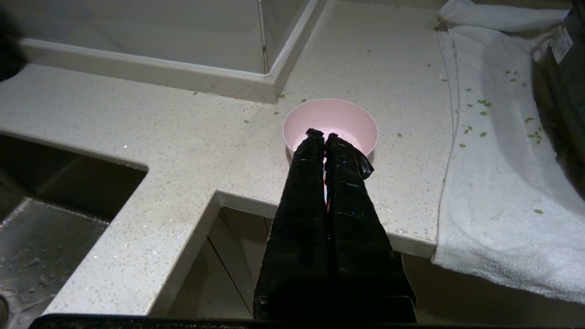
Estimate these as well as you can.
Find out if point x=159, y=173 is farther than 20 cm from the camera Yes.
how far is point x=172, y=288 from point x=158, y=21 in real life 38.0 cm.
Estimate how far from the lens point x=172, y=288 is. 33.8 cm.
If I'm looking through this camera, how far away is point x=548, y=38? 57.2 cm.
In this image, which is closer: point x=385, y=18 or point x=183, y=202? Point x=183, y=202.
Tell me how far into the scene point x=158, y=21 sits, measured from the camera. 45.1 cm.
